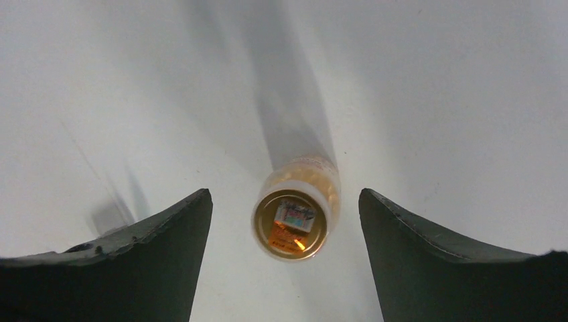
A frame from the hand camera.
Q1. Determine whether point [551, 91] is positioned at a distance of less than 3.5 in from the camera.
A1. no

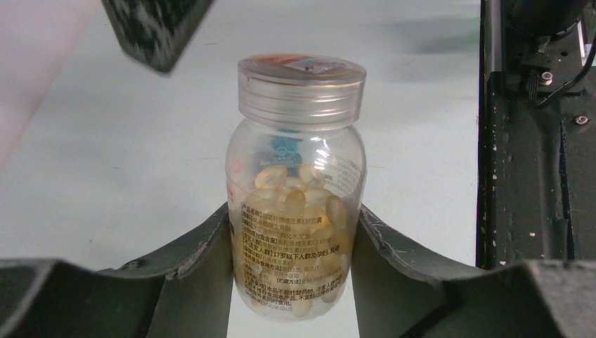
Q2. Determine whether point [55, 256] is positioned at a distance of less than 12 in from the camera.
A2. no

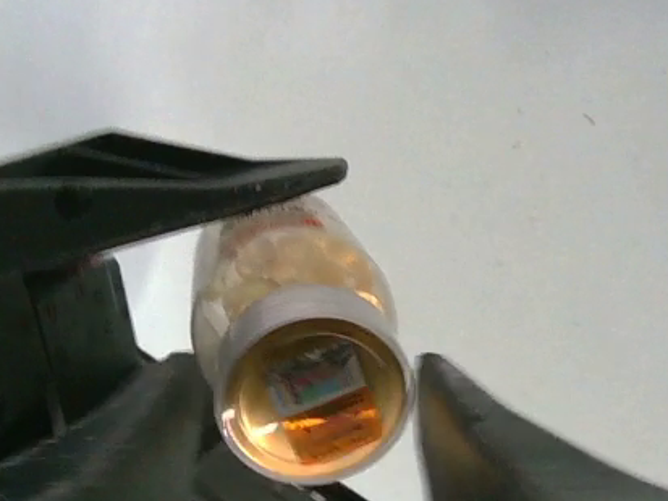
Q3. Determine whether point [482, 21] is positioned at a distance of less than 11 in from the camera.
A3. no

